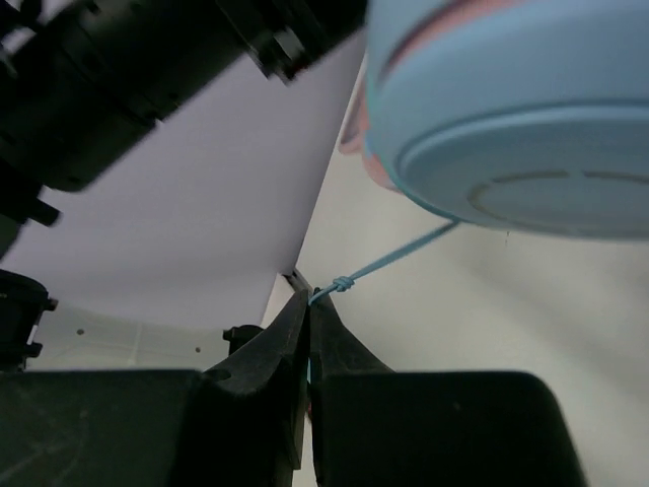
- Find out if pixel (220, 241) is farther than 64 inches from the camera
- Nope.
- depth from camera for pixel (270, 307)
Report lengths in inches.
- 31.4 inches.
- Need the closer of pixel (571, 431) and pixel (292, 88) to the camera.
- Pixel (571, 431).
